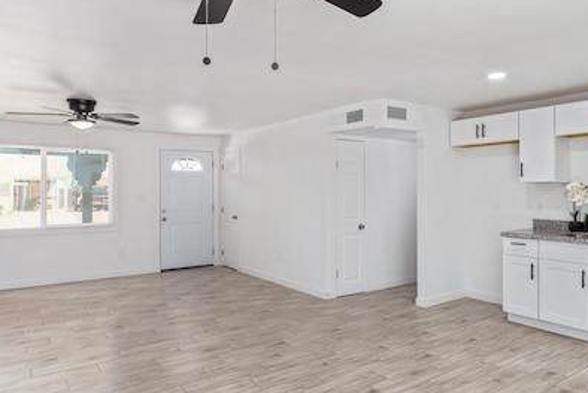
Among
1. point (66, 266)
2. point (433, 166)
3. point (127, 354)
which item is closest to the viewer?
point (127, 354)

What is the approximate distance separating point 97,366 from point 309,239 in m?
2.99

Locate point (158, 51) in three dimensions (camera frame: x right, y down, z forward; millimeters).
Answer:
(-981, -1076, 3413)

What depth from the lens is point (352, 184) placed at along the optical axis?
5966mm

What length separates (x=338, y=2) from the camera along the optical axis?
5.95 ft

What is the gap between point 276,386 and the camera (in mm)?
3337

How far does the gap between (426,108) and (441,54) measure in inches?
81.3

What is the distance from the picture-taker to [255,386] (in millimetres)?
3364

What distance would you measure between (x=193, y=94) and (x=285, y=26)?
7.70 feet

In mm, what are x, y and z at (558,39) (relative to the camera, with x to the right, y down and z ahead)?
(1823, -1077, 2836)

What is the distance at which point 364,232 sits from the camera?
20.0 feet

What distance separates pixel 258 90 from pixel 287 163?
2.09 meters

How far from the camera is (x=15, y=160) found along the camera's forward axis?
724 cm

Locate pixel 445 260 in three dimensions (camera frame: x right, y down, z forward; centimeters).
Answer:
(194, 82, 546)

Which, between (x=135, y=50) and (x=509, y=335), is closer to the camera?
(x=135, y=50)

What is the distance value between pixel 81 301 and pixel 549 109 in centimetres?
617

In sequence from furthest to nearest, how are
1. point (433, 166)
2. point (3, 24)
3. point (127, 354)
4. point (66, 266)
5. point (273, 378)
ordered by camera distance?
1. point (66, 266)
2. point (433, 166)
3. point (127, 354)
4. point (273, 378)
5. point (3, 24)

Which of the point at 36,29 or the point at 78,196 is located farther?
the point at 78,196

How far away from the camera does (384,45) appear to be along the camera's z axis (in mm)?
3088

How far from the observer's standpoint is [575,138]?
4.40 m

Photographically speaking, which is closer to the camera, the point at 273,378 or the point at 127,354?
the point at 273,378

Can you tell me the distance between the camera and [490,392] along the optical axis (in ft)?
9.94

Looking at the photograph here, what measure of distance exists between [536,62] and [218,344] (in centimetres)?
374
